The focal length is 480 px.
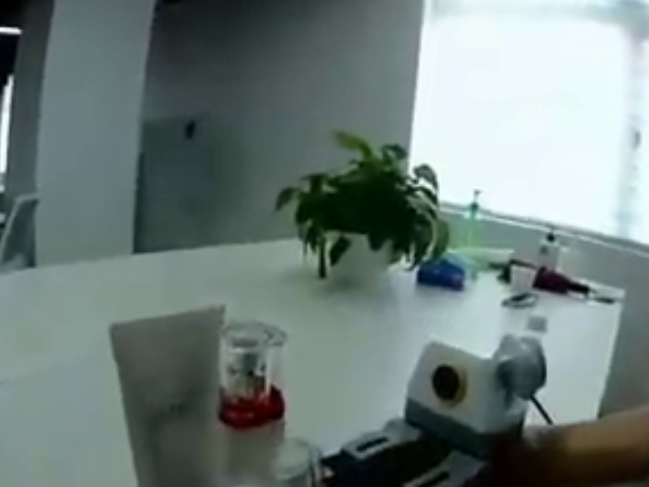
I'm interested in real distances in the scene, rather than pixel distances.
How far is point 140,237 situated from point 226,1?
6.972 feet

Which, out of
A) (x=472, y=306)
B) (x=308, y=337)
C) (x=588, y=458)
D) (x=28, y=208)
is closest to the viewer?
(x=588, y=458)

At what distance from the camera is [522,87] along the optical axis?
2.27 m

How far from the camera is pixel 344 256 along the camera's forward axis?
1.08 metres

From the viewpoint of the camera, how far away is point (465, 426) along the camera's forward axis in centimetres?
27.3

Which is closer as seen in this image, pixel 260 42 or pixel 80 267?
pixel 80 267

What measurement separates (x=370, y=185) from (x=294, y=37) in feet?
7.75

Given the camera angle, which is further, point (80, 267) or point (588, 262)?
point (588, 262)

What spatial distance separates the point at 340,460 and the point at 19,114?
10.676 feet

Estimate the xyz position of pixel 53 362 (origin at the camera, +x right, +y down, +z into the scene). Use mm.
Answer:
(-353, 143, 539)

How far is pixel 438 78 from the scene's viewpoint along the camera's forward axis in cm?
255.2

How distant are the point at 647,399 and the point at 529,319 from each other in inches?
61.94

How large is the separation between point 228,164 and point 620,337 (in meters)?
2.72

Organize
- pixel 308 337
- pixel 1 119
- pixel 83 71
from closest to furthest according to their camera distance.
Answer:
1. pixel 308 337
2. pixel 83 71
3. pixel 1 119

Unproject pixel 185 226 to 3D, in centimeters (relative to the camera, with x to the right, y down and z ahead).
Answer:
(-108.2, -15.3, 366.7)

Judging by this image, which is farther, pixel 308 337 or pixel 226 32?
pixel 226 32

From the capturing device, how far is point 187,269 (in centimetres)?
114.4

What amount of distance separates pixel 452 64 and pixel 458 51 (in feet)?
0.30

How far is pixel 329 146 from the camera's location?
9.546 ft

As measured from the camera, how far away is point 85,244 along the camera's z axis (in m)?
2.82

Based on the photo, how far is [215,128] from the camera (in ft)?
11.30

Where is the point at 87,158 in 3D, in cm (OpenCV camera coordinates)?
(-146.9, -58.4, 274.1)

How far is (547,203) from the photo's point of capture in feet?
7.37
